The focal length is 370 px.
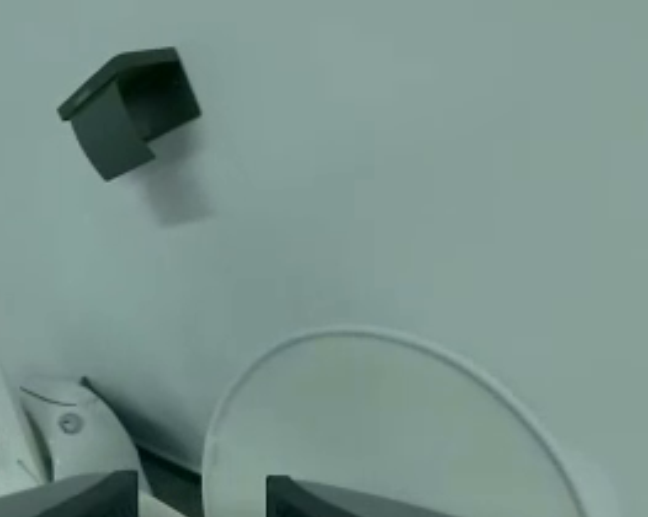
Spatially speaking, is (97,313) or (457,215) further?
(97,313)

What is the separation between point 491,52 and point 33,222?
1.026 meters

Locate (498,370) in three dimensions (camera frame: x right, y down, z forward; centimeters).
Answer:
(22.5, 13.4, 46.5)

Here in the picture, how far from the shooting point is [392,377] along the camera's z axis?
0.209 metres

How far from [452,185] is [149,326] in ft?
2.175

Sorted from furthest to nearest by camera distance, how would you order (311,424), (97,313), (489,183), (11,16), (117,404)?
(117,404) → (97,313) → (11,16) → (489,183) → (311,424)

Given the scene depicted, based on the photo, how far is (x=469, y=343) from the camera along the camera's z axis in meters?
0.468

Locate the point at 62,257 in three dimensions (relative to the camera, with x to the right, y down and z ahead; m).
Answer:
(-0.658, -0.016, 0.790)

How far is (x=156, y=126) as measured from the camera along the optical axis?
1.635 ft

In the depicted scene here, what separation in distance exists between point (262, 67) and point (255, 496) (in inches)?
17.90

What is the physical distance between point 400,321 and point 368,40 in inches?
12.95

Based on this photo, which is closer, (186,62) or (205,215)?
(186,62)

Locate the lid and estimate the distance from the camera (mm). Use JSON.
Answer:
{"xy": [395, 432], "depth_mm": 212}

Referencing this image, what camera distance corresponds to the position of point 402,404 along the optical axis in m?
0.208

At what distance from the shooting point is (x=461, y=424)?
193mm

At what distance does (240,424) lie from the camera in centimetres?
27.5

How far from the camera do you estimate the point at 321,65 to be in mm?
395

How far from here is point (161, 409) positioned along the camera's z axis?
2.995 ft
